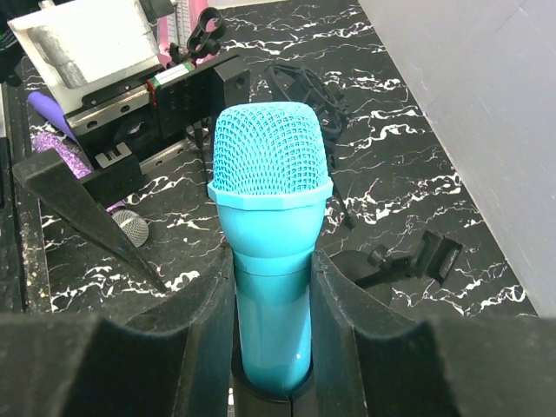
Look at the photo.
Is the spot at pixel x=445, y=274 more distant from the camera than 17 cm?
[A] Yes [B] No
A
How far into the scene is the spot at pixel x=507, y=52, counting from the camera?
[A] 105.8 cm [B] 50.0 cm
B
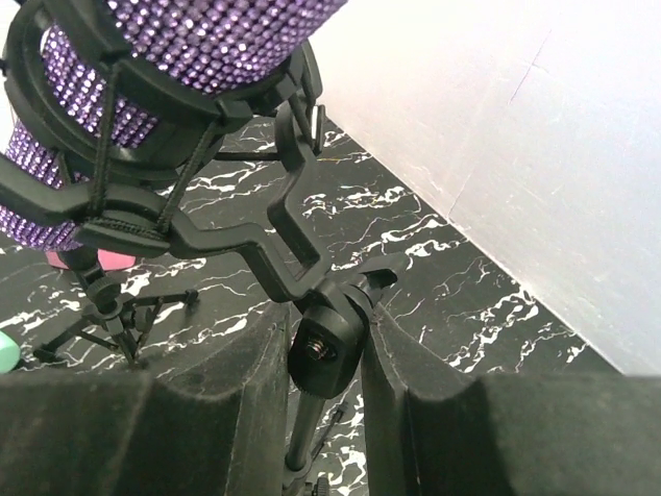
Is the spot at pixel x=220, y=178 more distant from the camera than 37 cm?
[A] Yes [B] No
A
How far into the scene is the spot at pixel x=607, y=324, counting from the camera?
[A] 23.2 cm [B] 192.8 cm [C] 47.0 cm [D] 95.2 cm
C
